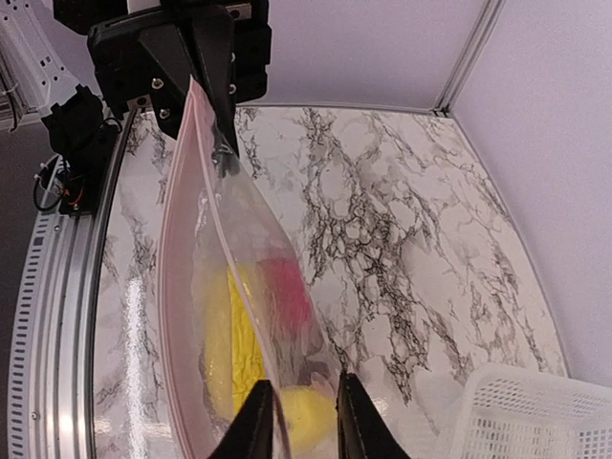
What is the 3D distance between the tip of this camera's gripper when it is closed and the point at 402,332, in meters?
0.354

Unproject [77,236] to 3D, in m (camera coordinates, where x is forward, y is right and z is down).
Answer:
(0.416, -0.327, 0.014)

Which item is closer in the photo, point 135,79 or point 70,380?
point 135,79

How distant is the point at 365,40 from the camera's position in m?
0.590

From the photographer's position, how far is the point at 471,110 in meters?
0.663

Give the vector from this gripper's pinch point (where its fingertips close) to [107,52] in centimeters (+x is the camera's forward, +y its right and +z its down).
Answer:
(3.4, -9.5, -13.8)

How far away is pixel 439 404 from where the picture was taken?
1.171ft

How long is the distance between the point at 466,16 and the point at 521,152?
317mm

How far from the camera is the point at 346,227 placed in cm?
48.6

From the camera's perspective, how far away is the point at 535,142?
497mm

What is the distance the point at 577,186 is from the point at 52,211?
866 mm

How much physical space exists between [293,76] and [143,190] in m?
0.382

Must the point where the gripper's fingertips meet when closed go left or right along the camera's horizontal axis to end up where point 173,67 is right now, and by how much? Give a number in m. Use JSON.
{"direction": "left", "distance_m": 0.055}

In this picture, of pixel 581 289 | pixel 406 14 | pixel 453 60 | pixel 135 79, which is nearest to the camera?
pixel 135 79

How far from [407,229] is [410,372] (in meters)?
0.222

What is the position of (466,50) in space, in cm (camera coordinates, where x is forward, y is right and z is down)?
(61.3, 38.5, -40.5)

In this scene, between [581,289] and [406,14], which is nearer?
[581,289]

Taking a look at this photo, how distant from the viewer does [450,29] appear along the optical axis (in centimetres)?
57.4

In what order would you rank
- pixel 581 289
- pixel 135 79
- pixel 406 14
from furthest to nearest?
pixel 406 14, pixel 581 289, pixel 135 79

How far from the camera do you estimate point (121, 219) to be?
442mm

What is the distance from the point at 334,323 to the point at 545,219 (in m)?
0.438

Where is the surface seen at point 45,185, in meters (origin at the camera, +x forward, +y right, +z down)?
(0.453, -0.438, -0.073)

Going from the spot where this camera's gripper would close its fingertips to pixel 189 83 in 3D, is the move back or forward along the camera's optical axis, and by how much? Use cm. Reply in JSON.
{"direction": "forward", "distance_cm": 3.1}

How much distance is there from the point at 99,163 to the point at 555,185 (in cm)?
78.3

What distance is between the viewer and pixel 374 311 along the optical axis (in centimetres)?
42.0

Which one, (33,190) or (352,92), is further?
(352,92)

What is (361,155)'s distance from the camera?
0.576 m
